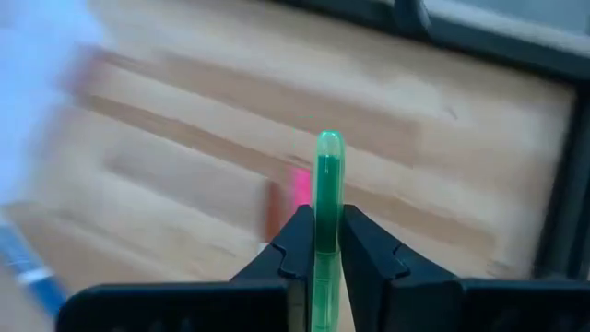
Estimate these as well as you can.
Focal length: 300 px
[INFO] viewer distance to the point at <221, 59> (cm): 25.1
[INFO] measured depth of the point at <458, 131> (cm): 22.4
[INFO] depth at the point at <472, 175> (cm): 21.8
[INFO] the point at <31, 273> z distance from camera (cm): 22.8
[INFO] the point at <432, 111> camera depth (cm): 22.9
